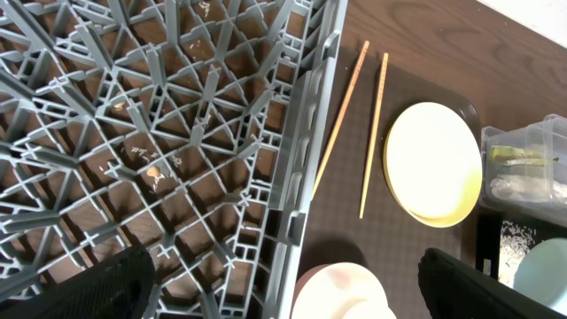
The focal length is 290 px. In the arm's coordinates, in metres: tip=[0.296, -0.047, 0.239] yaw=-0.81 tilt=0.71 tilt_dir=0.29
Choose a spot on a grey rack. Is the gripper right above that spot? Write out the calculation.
Grey rack: pixel (50, 151)
Where the gripper would land: (206, 223)
Error right in the picture ~ -0.147 m
Error up in the picture ~ 0.067 m
Picture right, in the arm's axes = (cos(yaw), sin(yaw)) = (cos(-0.81), sin(-0.81)) = (0.689, -0.724)
Picture up, in the arm's axes = (-sin(yaw), cos(yaw)) = (0.724, 0.689)
Move = error right * picture right + error up * picture up = -0.147 * (0.689, -0.724) + 0.067 * (0.724, 0.689) = (-0.053, 0.153) m
Goal = tip + move = (0.296, -0.047) + (-0.053, 0.153) = (0.243, 0.106) m
Length of the move = sqrt((-0.053)**2 + 0.153**2) = 0.162 m
Lined up (within 0.02 m)? 0.162 >= 0.02, so no
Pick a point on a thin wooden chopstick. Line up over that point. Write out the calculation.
Thin wooden chopstick: pixel (384, 58)
Where the gripper would land: (206, 223)
Error right in the picture ~ 0.238 m
Error up in the picture ~ 0.231 m
Picture right, in the arm's axes = (cos(yaw), sin(yaw)) = (cos(-0.81), sin(-0.81)) = (0.689, -0.724)
Picture up, in the arm's axes = (-sin(yaw), cos(yaw)) = (0.724, 0.689)
Move = error right * picture right + error up * picture up = 0.238 * (0.689, -0.724) + 0.231 * (0.724, 0.689) = (0.331, -0.013) m
Goal = tip + move = (0.296, -0.047) + (0.331, -0.013) = (0.627, -0.060) m
Length of the move = sqrt(0.331**2 + (-0.013)**2) = 0.331 m
Lined up to begin with (within 0.02 m)? 0.331 >= 0.02, so no
